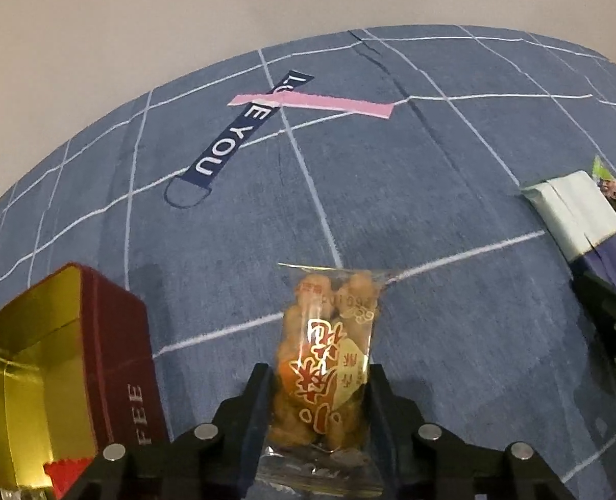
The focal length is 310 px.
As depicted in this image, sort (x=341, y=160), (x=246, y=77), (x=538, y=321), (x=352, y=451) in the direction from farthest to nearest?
(x=246, y=77)
(x=341, y=160)
(x=538, y=321)
(x=352, y=451)

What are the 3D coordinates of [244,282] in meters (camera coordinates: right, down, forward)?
(-0.032, 0.016, 0.155)

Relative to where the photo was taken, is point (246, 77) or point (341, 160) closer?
point (341, 160)

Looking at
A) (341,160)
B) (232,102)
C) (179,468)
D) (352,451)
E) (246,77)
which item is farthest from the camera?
(246,77)

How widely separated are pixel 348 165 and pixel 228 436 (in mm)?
155

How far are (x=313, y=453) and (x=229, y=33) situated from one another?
363mm

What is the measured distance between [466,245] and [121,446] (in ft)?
0.543

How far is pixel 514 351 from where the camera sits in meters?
0.115

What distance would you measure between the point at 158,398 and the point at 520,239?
0.207m

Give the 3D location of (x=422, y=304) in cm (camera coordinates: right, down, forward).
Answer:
(5.2, 2.4, 13.5)

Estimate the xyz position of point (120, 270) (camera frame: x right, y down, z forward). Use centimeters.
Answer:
(-12.0, 1.0, 17.5)

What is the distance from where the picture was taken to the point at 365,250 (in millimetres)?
153

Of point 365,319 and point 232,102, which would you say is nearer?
point 365,319

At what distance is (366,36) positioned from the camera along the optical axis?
275mm

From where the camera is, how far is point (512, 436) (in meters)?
0.097

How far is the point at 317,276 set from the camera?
12.4 centimetres

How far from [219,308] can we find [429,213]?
0.119 metres

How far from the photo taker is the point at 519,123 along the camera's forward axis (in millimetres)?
187

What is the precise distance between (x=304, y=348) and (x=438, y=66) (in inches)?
10.47

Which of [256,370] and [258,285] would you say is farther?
[258,285]

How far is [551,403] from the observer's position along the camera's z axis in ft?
0.325

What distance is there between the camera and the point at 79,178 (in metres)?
0.240

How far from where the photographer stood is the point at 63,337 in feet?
0.512
